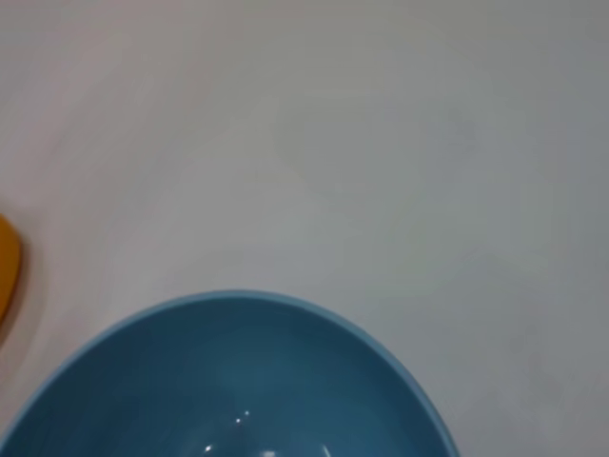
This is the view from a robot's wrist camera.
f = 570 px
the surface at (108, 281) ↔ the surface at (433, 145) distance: 7.0 in
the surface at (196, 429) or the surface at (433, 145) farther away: the surface at (433, 145)
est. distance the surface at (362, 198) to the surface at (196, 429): 5.2 in
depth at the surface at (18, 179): 13.3 in
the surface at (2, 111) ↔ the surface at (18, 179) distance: 2.5 in
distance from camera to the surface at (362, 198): 11.3 in
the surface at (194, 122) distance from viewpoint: 13.1 in
